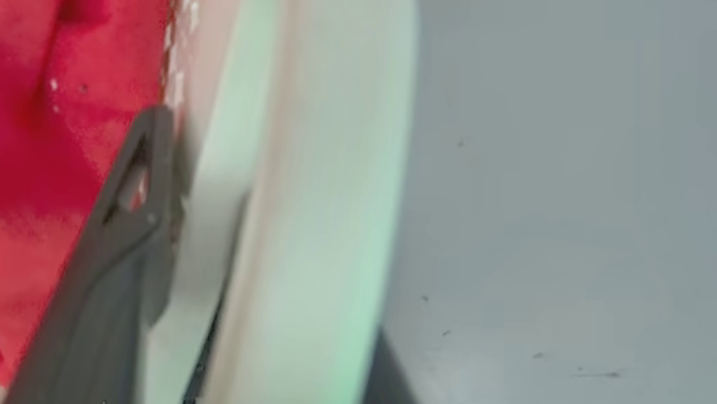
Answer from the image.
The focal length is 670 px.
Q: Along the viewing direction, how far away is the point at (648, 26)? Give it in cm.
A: 32.3 cm
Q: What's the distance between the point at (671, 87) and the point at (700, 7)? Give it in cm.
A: 3.8 cm
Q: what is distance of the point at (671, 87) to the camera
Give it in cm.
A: 34.0 cm
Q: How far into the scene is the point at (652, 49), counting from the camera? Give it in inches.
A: 13.0 in
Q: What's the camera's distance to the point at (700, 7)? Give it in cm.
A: 32.3 cm
